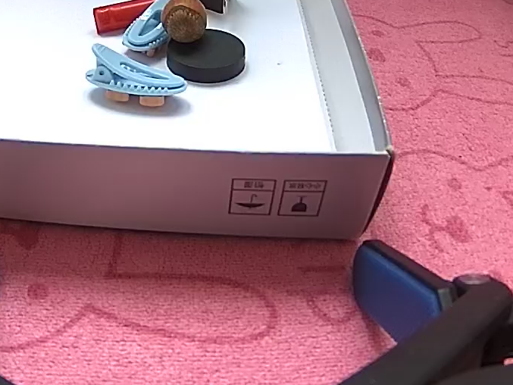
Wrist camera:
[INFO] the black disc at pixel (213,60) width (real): 32 mm
